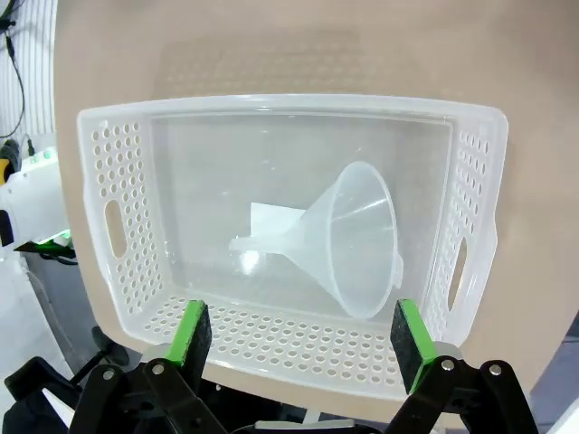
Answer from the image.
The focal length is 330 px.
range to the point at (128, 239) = 11 inches
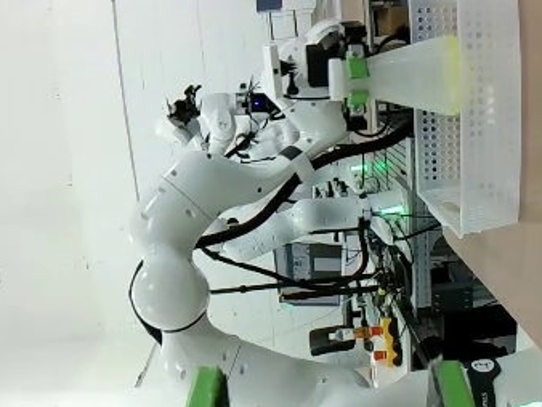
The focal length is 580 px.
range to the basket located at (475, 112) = 24 inches
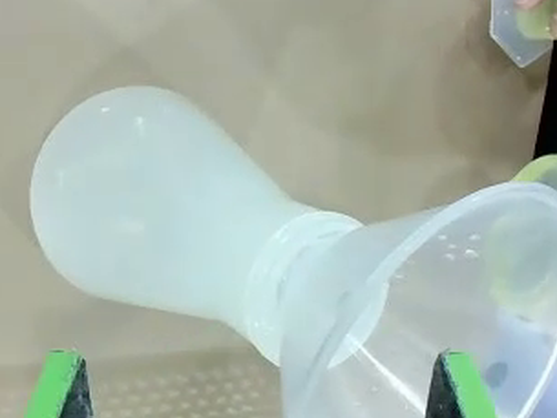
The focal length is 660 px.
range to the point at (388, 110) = 16 inches
